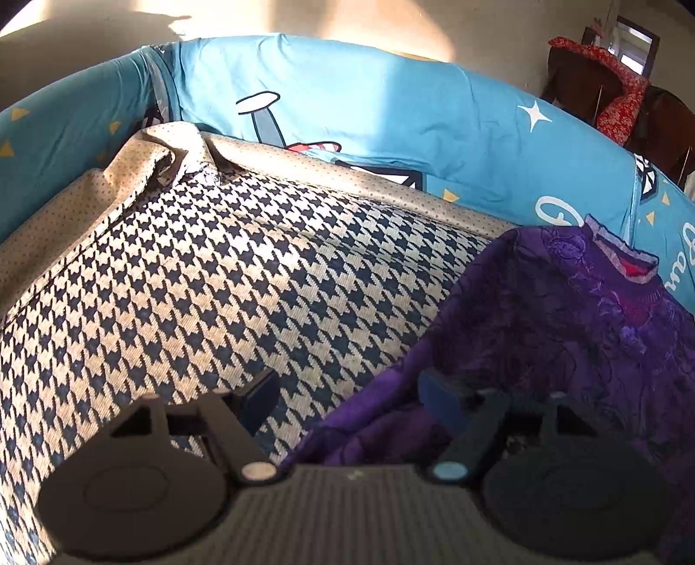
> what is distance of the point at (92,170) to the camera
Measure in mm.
~254 mm.
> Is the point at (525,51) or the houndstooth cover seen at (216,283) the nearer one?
The houndstooth cover seen at (216,283).
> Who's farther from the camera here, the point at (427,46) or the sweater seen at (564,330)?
The point at (427,46).
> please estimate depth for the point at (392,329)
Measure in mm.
~249 mm.
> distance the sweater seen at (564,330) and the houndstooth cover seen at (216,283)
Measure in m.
~0.312 m.
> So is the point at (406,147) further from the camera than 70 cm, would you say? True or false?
False.
